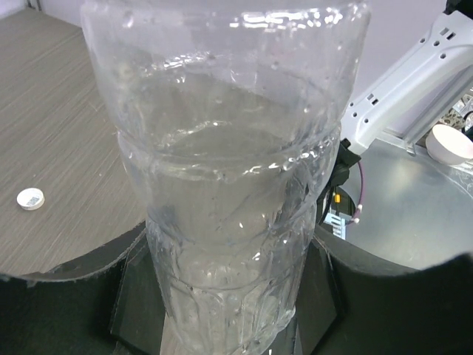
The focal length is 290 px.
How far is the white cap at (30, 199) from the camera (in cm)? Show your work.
Real size ≈ 3.4 cm
Opposite edges: (17, 199), (43, 199)
Size in the image = 43 − 17 = 26 px
Depth = focal length × real size / size in the image = 290 × 3.4 / 26 = 37.9 cm
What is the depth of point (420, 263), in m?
0.51
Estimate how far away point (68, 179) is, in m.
0.44
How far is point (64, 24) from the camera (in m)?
0.70
